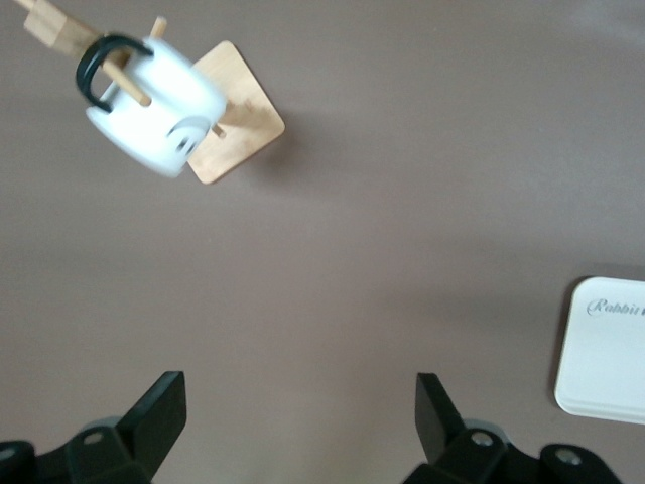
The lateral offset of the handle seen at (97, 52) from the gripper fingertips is seven inches to the left.
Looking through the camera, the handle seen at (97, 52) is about twelve inches away.
